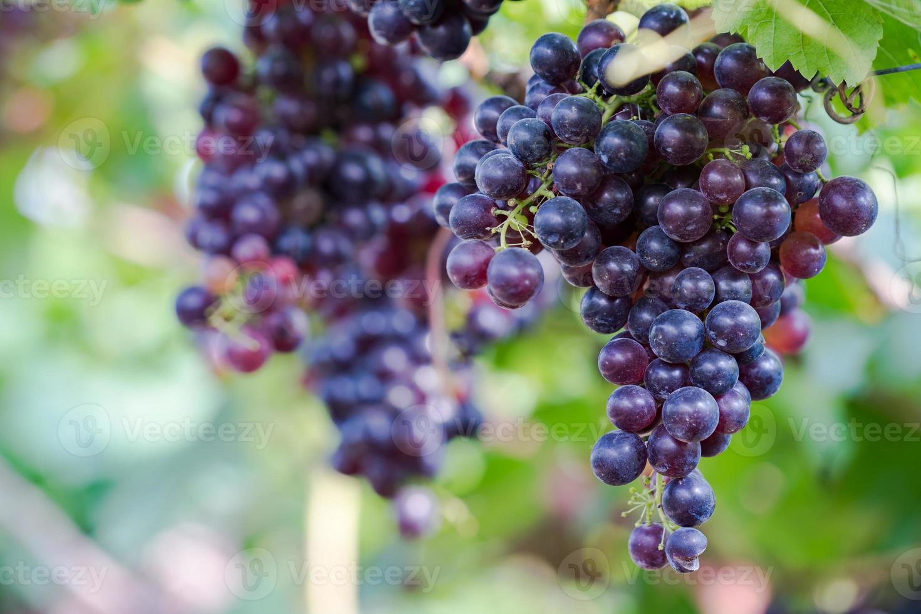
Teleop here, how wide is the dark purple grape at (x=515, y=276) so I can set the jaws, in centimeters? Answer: 1.7 centimeters.
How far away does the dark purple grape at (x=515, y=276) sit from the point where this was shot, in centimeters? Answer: 30.8 centimeters.
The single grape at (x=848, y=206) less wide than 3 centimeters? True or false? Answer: True.
